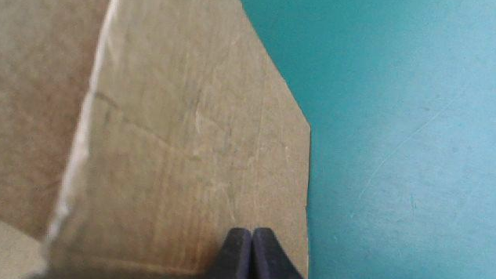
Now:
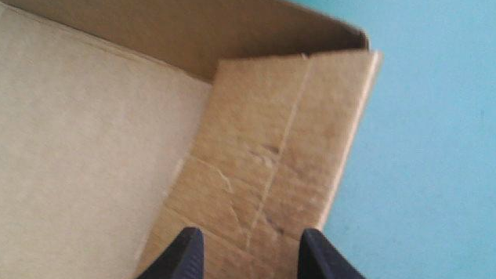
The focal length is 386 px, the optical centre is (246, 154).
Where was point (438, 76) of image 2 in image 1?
out of view
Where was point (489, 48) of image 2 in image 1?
out of view
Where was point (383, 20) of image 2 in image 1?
out of view
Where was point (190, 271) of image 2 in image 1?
on the gripper
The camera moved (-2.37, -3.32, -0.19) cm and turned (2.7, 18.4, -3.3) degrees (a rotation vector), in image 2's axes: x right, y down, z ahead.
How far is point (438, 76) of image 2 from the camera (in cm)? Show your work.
Match in image 1: out of view, so can't triangulate
Depth ≈ 27.0 cm
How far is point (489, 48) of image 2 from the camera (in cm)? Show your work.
Match in image 1: out of view, so can't triangulate
Depth ≈ 27.3 cm
